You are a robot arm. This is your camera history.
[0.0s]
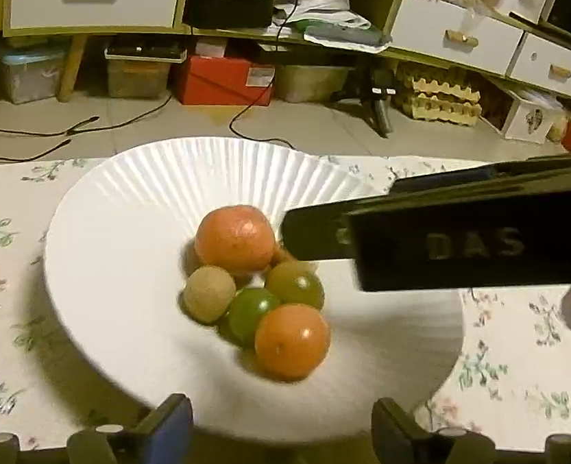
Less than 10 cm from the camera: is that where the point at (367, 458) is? nope
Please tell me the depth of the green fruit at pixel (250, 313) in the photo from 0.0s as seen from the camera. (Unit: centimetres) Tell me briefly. 23.4 cm or so.
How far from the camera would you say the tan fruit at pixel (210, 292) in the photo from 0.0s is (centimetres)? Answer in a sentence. The tan fruit at pixel (210, 292) in the photo from 0.0s sits about 24.0 cm away.
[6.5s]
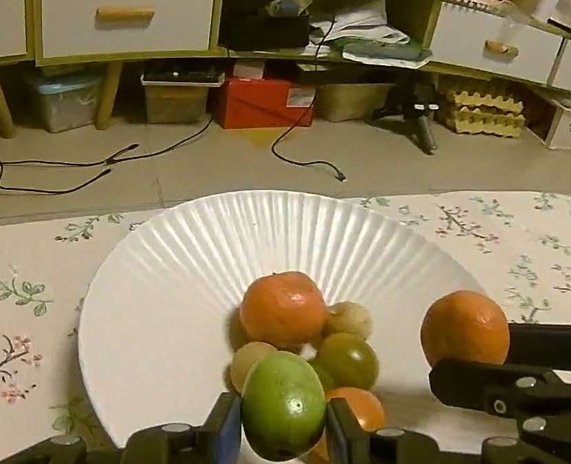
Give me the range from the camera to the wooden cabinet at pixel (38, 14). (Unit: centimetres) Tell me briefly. Depth: 88.0 cm.
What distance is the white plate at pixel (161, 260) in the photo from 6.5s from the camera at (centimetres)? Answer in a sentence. I'd estimate 25.5 cm.
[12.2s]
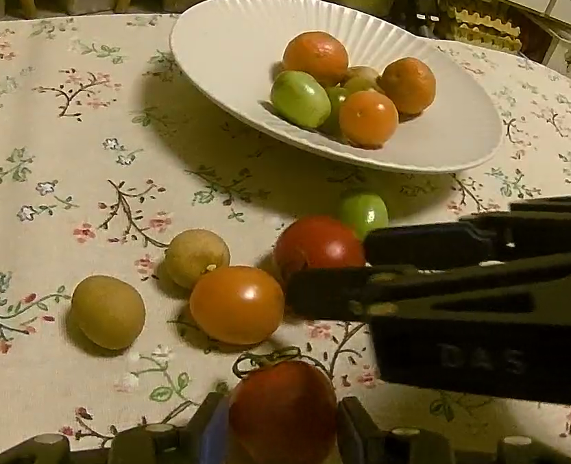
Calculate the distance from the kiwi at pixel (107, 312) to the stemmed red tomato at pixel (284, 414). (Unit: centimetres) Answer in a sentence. That's roughly 7.4 cm.
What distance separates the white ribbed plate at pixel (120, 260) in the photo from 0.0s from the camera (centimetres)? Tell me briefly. Approximately 24.2 cm.
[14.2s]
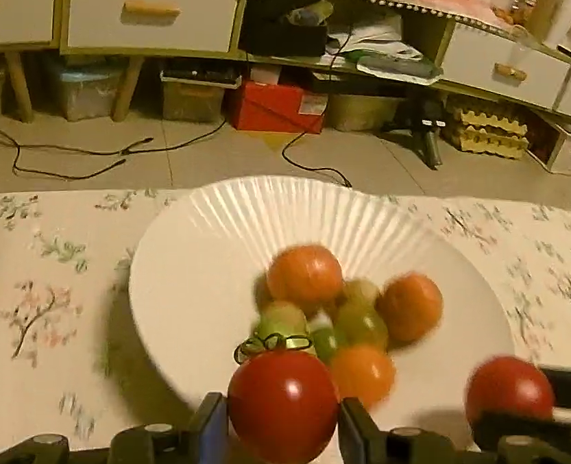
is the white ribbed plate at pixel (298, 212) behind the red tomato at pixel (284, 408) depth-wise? yep
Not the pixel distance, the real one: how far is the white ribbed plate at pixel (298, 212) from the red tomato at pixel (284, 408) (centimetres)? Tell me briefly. Close to 20.1 cm.
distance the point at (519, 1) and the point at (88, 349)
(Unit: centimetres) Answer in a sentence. They're about 160.1 cm apart.
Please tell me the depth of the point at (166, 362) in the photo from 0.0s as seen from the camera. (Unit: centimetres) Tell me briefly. Estimated at 19.9 cm.
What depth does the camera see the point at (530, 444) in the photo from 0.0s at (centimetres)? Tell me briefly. About 23.4 cm.
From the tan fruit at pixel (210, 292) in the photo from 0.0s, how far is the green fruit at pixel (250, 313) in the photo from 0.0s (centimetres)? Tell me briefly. approx 2.2 cm
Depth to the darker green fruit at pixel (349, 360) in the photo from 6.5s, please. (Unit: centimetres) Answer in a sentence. The depth is 23.2 cm.
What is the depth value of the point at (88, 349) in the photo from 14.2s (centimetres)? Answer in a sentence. Its depth is about 24.2 cm.
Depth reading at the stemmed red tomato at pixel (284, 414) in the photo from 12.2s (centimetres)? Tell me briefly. Depth: 13.9 cm.
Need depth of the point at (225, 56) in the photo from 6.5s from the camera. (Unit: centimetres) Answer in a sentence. The camera is 108.6 cm from the point at (225, 56) in the photo from 6.5s.
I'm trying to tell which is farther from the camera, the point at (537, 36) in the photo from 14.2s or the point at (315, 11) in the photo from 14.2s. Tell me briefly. Farther: the point at (537, 36) in the photo from 14.2s
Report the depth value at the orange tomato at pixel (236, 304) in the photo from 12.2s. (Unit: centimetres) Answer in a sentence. It's about 18.3 cm away.
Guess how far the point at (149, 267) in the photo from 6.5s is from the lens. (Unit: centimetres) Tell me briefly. About 24.8 cm from the camera.
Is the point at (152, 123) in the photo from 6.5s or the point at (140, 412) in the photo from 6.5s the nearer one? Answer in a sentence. The point at (140, 412) in the photo from 6.5s is closer to the camera.
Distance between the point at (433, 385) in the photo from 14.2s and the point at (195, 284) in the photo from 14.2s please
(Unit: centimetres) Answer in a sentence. My estimate is 13.5 cm.
